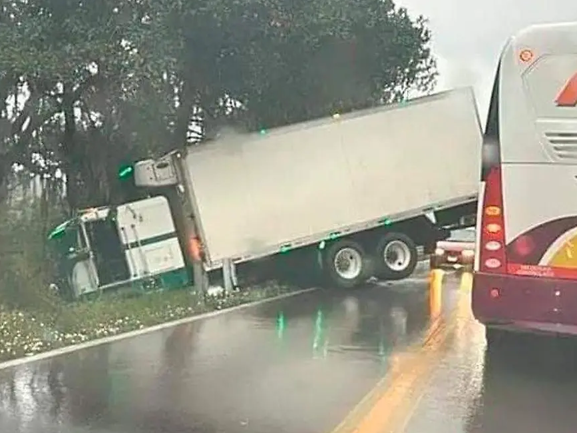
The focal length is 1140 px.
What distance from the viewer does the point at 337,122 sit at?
63.7 ft

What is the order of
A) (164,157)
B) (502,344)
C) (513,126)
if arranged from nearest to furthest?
(513,126)
(502,344)
(164,157)

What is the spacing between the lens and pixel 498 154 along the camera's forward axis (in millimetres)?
9893

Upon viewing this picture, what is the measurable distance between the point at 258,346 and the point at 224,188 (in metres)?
7.52

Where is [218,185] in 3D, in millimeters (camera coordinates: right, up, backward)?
(-1169, 518, -18980)

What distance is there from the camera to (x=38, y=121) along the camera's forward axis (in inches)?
728

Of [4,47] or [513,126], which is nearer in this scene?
[513,126]

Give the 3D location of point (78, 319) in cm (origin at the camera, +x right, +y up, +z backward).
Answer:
(-254, -125, -1373)

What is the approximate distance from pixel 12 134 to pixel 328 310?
256 inches

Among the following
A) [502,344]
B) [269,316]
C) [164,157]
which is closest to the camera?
[502,344]

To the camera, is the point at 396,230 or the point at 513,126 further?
the point at 396,230

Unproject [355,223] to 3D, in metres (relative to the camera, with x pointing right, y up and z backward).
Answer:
(1.17, -0.12, -19.76)

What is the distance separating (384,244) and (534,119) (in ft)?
34.6

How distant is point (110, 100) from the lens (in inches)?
665

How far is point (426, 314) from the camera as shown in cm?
1468

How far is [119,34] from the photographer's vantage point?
15.5 meters

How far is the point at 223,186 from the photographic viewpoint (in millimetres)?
18966

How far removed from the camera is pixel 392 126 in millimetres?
19673

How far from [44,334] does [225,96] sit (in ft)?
24.9

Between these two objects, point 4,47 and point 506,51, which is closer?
point 506,51

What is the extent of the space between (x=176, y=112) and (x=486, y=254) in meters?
8.89

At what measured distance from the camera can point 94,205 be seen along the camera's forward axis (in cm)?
2159

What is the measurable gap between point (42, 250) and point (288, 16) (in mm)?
7836
